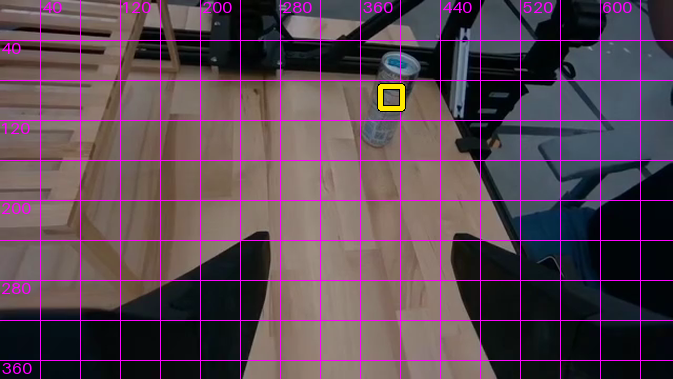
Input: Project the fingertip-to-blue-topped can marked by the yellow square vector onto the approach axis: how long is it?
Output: 38.3 cm
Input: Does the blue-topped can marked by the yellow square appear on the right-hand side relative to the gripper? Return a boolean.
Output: True
